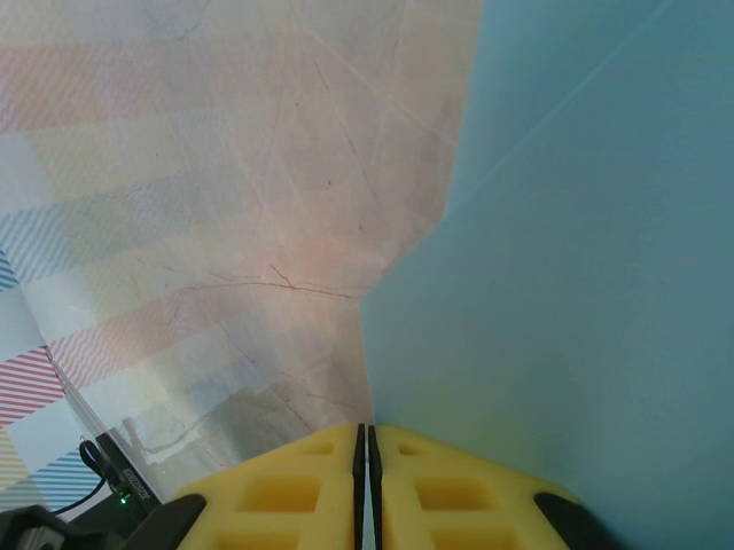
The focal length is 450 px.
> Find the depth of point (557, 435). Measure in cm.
6.0 cm
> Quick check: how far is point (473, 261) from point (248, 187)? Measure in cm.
5.3 cm
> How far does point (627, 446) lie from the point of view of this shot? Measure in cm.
5.3 cm
